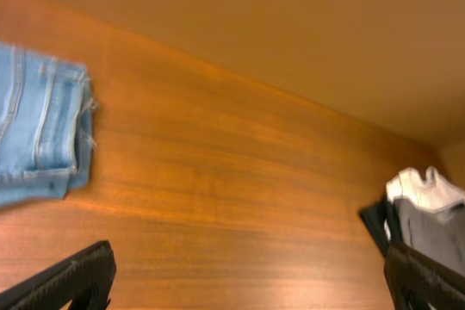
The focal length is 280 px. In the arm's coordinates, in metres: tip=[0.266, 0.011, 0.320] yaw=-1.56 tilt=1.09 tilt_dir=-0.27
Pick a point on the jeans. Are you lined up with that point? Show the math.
Jeans: at (34, 96)
Where the gripper would land if lowered straight down: (125, 309)
Gap right in the image: about -0.173 m
Gap up in the image: about 0.234 m
Image right, in the arm's axes = (cos(yaw), sin(yaw)) = (cos(-1.56), sin(-1.56)) = (0.011, -1.000)
Image up, in the arm's axes = (-sin(yaw), cos(yaw)) = (1.000, 0.011)
Move = gap right * image right + gap up * image up = -0.173 * (0.011, -1.000) + 0.234 * (1.000, 0.011) = (0.232, 0.176) m
Goal = tip + move = (0.266, 0.011) + (0.232, 0.176) = (0.498, 0.187) m
Distance to move = sqrt(0.232^2 + 0.176^2) = 0.291 m
Lined up (within 0.02 m)? 0.291 >= 0.02, so no
